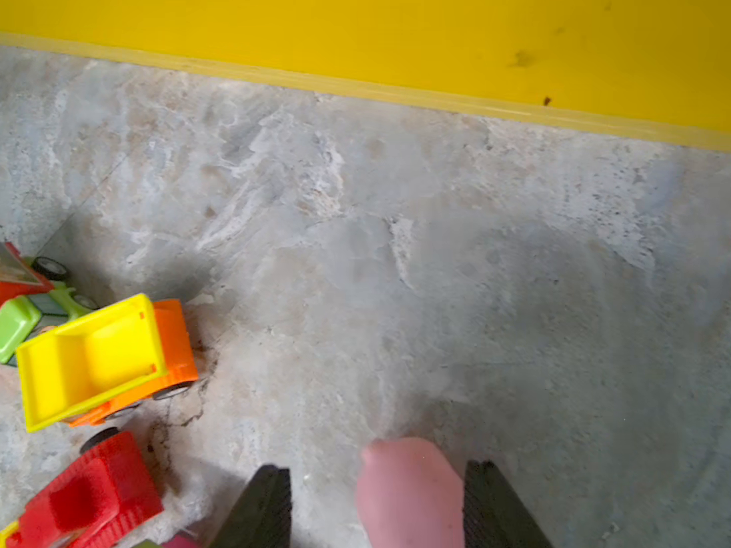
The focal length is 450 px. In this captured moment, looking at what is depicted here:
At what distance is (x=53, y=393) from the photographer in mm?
143

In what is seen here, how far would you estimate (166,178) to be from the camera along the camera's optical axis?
0.600 feet

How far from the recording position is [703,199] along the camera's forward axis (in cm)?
14.6

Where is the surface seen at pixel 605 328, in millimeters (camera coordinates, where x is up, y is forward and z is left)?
(-16, 146, -77)

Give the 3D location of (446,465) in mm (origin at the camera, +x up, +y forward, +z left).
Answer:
(-51, 136, -24)

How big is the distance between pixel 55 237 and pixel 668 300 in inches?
9.14

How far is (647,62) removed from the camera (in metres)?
0.143

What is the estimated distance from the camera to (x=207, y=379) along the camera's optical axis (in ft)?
0.551

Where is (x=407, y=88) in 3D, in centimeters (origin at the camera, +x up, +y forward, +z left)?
(6.4, 16.0, -1.6)

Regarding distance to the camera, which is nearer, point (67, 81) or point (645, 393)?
point (645, 393)

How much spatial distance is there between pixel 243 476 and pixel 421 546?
0.066m

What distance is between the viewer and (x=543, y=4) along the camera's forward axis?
152mm

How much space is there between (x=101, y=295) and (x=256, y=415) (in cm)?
8.0

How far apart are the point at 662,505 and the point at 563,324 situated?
0.054 metres

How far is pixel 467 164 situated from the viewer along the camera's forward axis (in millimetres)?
161

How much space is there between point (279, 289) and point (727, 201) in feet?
0.503

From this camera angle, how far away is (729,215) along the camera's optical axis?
0.472 feet

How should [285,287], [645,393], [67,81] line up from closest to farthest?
1. [645,393]
2. [285,287]
3. [67,81]

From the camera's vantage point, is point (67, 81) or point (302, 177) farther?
point (67, 81)

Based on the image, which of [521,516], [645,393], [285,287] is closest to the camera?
[521,516]

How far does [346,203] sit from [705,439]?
5.21 inches

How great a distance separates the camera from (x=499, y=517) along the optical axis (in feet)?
0.262

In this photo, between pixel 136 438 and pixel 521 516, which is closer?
pixel 521 516
